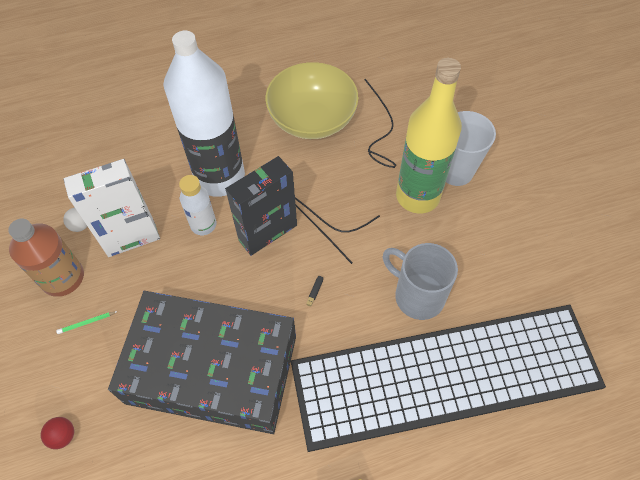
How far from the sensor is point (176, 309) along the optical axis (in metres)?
0.874

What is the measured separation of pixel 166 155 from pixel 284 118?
221 millimetres

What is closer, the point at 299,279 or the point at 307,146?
the point at 299,279

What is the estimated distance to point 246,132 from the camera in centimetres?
112.6

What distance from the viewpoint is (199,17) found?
126.9 cm

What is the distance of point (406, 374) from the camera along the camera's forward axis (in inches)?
35.21

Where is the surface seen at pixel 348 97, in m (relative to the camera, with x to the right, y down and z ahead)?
(0.052, -0.259, 1.128)

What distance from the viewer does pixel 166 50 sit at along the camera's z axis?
1.225 m

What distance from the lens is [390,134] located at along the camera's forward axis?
1.121 m

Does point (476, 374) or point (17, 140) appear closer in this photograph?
point (476, 374)

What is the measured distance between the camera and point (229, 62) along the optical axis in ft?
3.965

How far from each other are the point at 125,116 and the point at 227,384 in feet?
1.904

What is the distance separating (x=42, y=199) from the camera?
106.0cm

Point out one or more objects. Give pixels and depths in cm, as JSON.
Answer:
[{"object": "bowl", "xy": [312, 100], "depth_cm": 115.5}, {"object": "keyboard", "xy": [442, 377], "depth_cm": 88.9}]

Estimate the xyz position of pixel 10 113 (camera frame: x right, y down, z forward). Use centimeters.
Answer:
(-57.4, -23.5, 115.2)

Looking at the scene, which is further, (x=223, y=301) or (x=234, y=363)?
(x=223, y=301)

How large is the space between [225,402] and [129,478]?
0.178 meters

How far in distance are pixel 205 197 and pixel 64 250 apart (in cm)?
22.0
